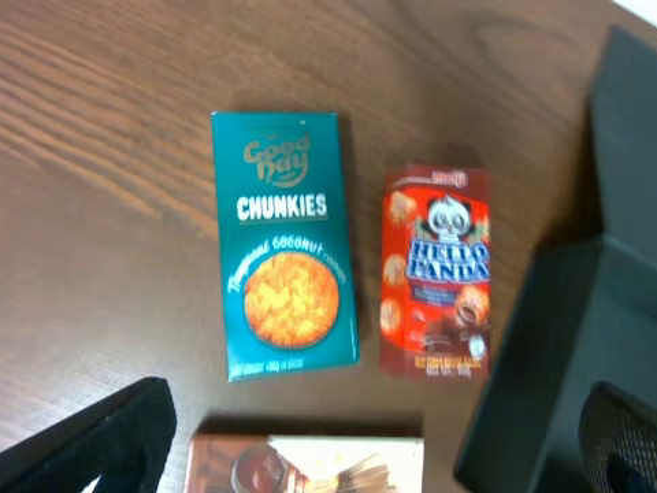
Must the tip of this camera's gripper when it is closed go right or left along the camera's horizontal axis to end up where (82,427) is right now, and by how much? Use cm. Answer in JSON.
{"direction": "left", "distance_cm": 4.7}

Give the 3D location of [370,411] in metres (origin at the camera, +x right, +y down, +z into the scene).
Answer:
(0.030, 0.116, 0.311)

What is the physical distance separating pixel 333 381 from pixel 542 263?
177 mm

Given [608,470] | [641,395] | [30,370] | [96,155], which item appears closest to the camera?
[608,470]

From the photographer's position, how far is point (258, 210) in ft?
0.906

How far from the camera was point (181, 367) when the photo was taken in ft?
0.981

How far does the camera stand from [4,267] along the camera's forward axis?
0.964 feet

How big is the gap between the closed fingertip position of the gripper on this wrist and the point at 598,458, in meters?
0.047

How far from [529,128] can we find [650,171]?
101 mm

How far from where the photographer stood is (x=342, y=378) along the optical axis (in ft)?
1.022

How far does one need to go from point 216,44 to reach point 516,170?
0.821ft

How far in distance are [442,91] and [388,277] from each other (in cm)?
16.4

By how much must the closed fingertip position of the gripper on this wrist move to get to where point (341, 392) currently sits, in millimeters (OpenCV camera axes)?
(1, 68, 215)

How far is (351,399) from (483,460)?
0.097m

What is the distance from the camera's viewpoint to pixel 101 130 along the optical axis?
0.312m

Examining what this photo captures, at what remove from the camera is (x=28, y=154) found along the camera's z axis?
0.304 meters

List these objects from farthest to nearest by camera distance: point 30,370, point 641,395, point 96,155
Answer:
point 641,395, point 96,155, point 30,370

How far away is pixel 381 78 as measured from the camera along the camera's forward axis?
0.346m

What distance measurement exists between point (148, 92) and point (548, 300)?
31.2 centimetres

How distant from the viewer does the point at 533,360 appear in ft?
0.920

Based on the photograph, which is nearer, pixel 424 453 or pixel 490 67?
pixel 424 453

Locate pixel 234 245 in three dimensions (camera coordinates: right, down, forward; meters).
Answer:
(-0.055, 0.000, 0.272)

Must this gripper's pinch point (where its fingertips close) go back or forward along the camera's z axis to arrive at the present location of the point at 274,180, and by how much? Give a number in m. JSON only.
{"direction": "forward", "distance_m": 0.185}

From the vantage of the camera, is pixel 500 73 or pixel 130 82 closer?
pixel 130 82

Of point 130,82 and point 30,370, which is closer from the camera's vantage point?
point 30,370

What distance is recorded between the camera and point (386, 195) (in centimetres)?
31.2

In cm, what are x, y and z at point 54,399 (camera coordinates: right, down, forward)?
(-16.6, 9.3, 28.7)
